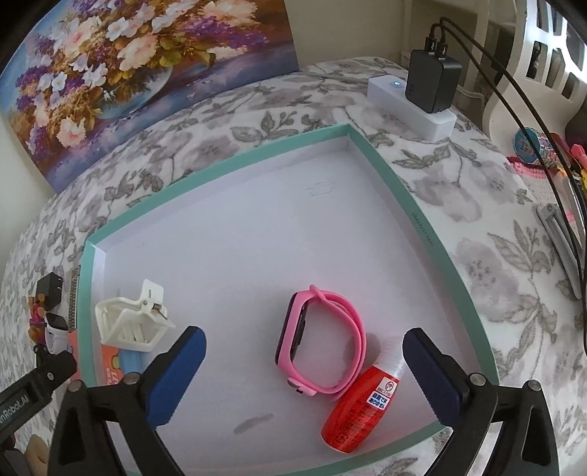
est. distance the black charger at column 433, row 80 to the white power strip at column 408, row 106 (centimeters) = 5.1
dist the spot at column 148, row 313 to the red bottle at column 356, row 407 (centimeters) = 13.5
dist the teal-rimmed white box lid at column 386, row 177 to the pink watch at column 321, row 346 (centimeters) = 12.9
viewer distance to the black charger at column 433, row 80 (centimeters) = 16.1
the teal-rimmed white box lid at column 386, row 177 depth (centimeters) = 16.7
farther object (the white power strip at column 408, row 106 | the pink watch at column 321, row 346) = white power strip
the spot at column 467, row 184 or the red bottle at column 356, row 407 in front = red bottle at column 356, row 407
